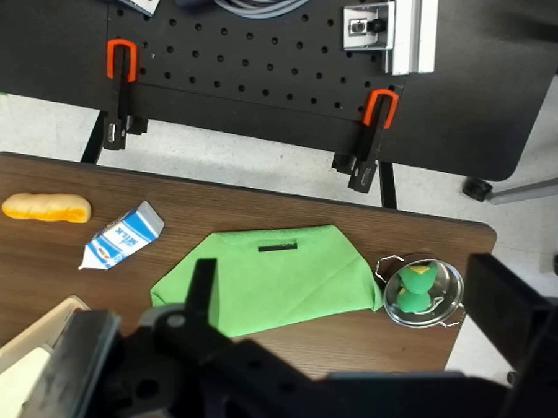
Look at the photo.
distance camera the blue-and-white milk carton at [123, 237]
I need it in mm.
about 522 mm

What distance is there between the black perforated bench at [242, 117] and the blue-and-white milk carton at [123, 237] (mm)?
about 192 mm

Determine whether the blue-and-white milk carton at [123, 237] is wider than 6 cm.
no

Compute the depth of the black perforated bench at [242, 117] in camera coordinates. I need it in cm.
about 49.7 cm

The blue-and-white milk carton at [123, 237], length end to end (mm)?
about 115 mm

